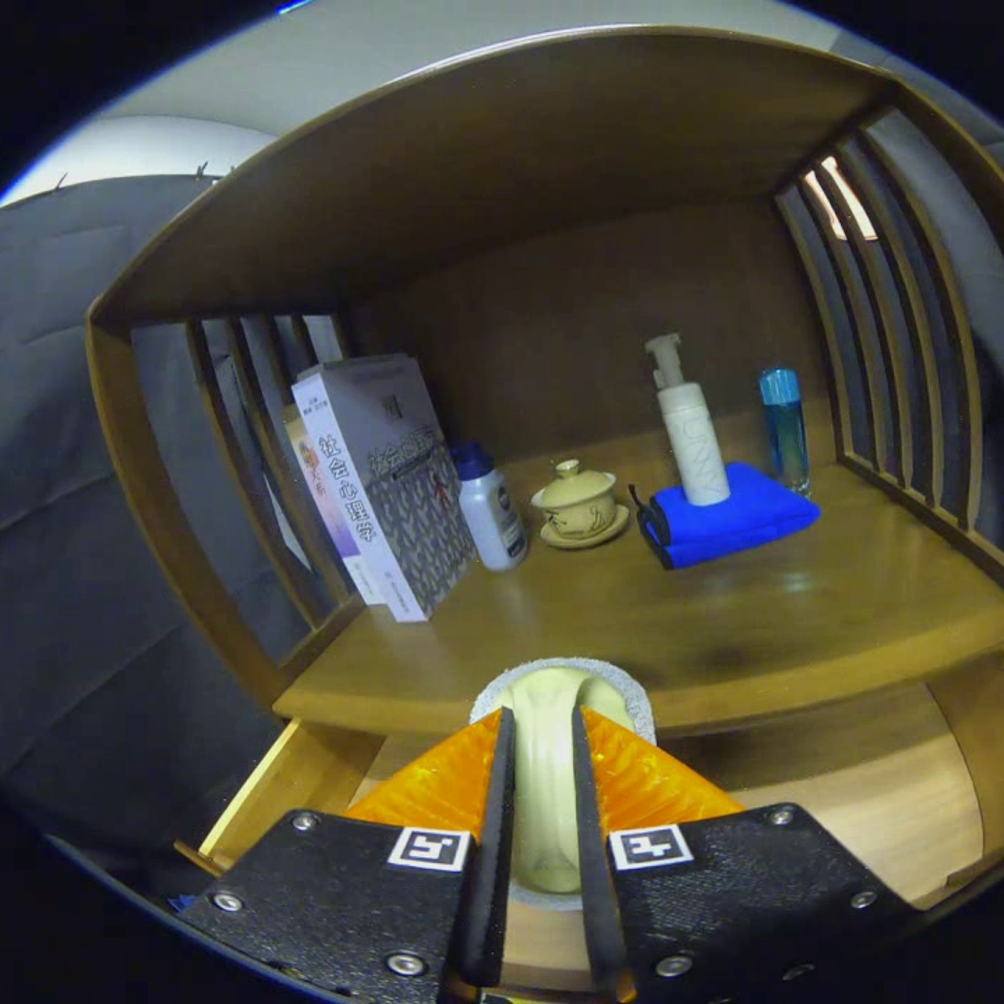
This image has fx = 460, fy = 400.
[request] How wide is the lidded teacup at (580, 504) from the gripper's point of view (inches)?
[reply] roughly 2.9 inches
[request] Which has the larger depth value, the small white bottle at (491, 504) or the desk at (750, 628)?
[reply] The small white bottle is further away.
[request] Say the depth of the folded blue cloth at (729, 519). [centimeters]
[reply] Roughly 35.3 centimeters.
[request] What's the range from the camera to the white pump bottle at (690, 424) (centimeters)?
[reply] Depth: 39.1 centimeters.
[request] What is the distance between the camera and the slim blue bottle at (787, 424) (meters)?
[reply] 0.358 meters or so.
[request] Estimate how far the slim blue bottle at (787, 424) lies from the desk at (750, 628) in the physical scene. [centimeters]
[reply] Close to 22.3 centimeters.
